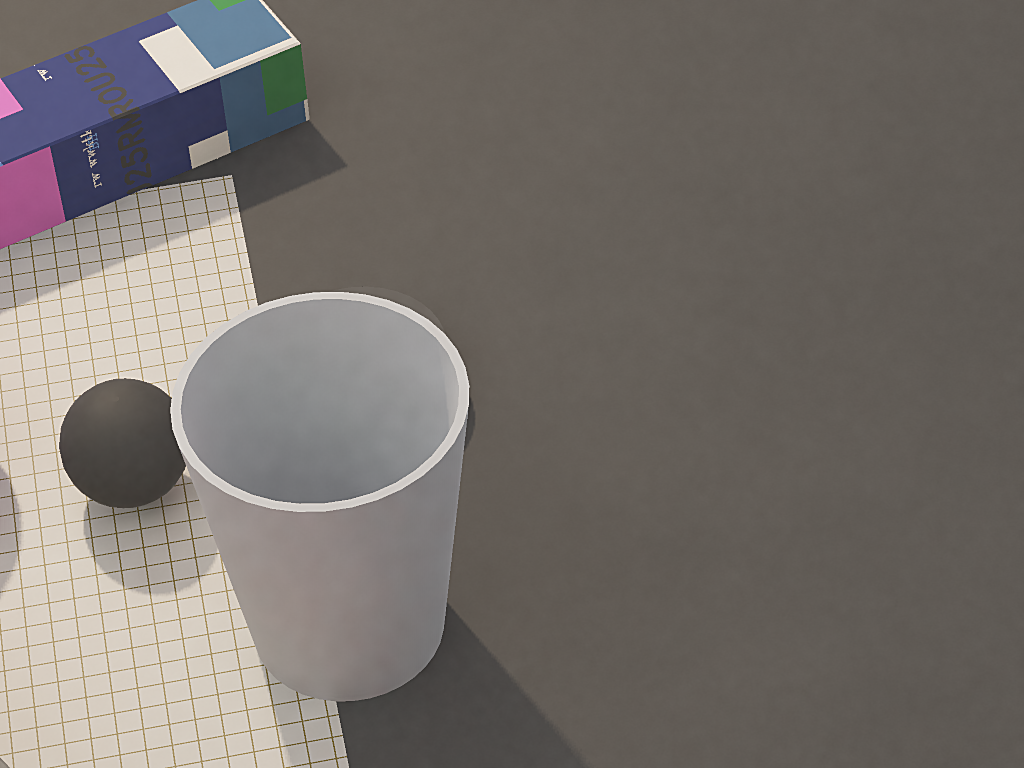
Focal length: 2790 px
Relative to the camera, the ball located at (121, 444) sits at a depth of 896 millimetres.
In this photo, of the point at (202, 42) and the cup located at (328, 438), the more distant one is the point at (202, 42).
In this photo, of the point at (681, 670) and the point at (189, 63), the more distant one is the point at (189, 63).
Relative to the camera, the point at (750, 569) sits at a depth of 900 millimetres.
Between the cup located at (328, 438) and the point at (202, 42), the distance is 218 millimetres.
The distance from the camera to the point at (566, 72) comes out to 1070 millimetres.
From the viewpoint of this photo, the point at (73, 453) is 903 millimetres away.
